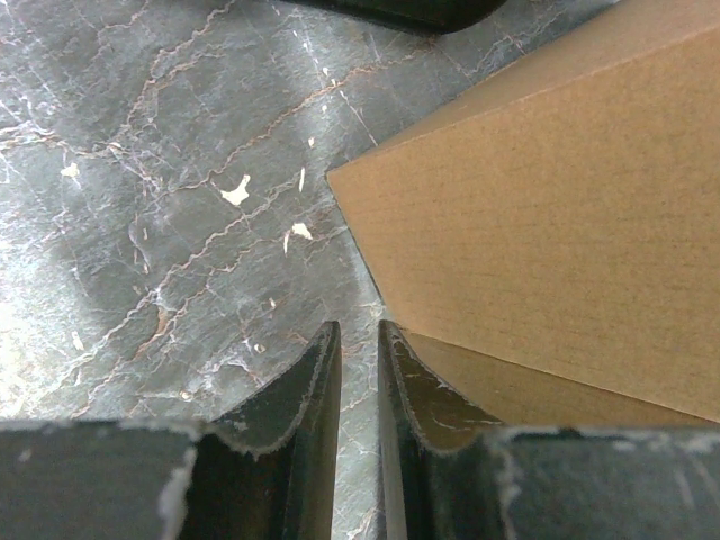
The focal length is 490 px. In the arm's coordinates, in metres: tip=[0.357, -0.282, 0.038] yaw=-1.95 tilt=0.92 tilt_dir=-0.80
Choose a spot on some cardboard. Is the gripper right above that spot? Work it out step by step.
Cardboard: pixel (590, 218)
Spot straight below the gripper: (321, 319)
Error right in the image ≈ 0.002 m
Error up in the image ≈ 0.031 m
Image right, in the arm's axes = (cos(yaw), sin(yaw)) = (cos(-1.95), sin(-1.95)) = (-0.370, -0.929)
Image up, in the arm's axes = (-sin(yaw), cos(yaw)) = (0.929, -0.370)
Move = error right · image right + error up · image up = 0.002 · (-0.370, -0.929) + 0.031 · (0.929, -0.370) = (0.028, -0.013) m
Goal = tip + move = (0.357, -0.282) + (0.028, -0.013) = (0.385, -0.295) m
Length of the move = √(0.028² + (-0.013)²) = 0.031 m
Lined up (within 0.02 m)? 0.031 ≥ 0.02, so no
